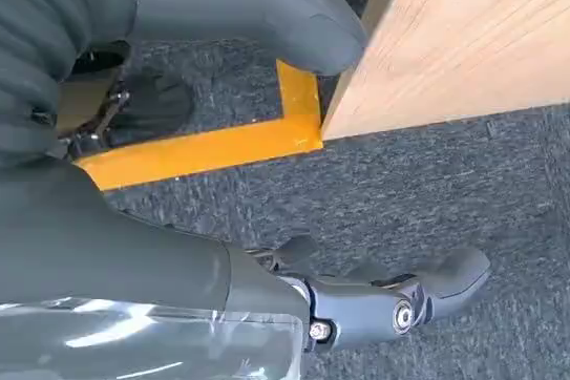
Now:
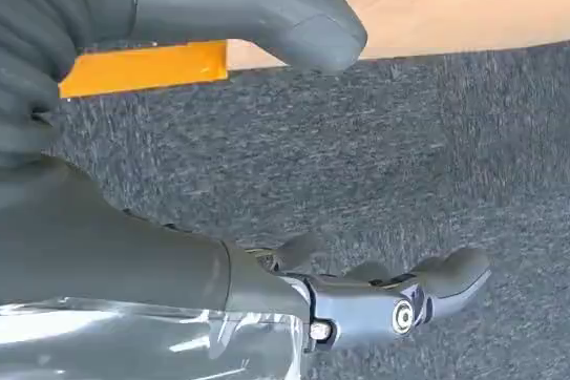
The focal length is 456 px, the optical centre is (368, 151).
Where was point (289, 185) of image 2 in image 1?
[389, 254]
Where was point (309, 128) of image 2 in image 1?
[406, 194]
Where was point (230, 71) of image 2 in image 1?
[325, 141]
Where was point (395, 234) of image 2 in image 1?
[506, 306]
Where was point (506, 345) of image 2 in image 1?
out of view
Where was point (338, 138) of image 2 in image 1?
[437, 202]
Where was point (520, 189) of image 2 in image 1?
out of view
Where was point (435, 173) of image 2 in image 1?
[545, 235]
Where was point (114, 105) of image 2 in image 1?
[217, 181]
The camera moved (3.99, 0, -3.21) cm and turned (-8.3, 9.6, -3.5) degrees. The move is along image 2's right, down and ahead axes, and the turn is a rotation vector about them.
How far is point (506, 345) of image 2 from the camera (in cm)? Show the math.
Match in image 1: out of view, so can't triangulate
Depth ≈ 103.0 cm
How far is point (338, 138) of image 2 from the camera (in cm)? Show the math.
Match in image 1: (437, 202)
Lens distortion: small
With the camera's turn undone = (437, 202) rotated by (8.3, -9.6, 3.5) degrees = (359, 137)
Shift in x = 359 - 338 = 21 px
Pixels from centre = 359 - 368 = -9 px
Depth = (focal length * move right - pixels from centre * move ahead) / shift = (456 * 3.99 - (-9) * (-3.21)) / 21 = (1819.44 - 28.89) / 21 = 1790.55 / 21 = 85.3 cm
